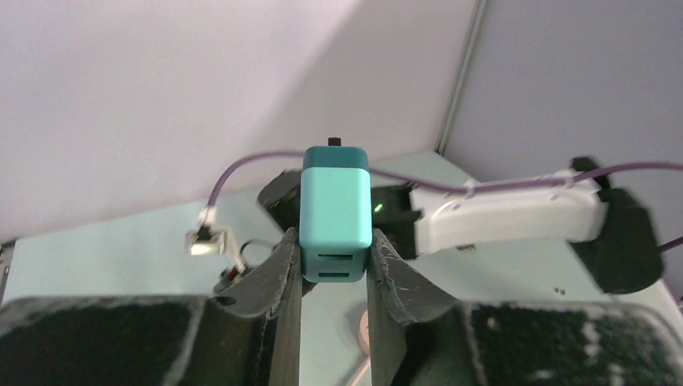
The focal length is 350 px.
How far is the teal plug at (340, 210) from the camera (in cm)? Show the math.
Physical size ≈ 2.6 cm
Opposite edges: (300, 210), (370, 210)
Apparent size = 370 - 300 = 70 px
Depth = focal length · physical size / apparent size = 350 · 2.6 / 70 = 13.0 cm
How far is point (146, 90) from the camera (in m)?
0.652
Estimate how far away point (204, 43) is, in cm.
66.1
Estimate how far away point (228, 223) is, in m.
0.776
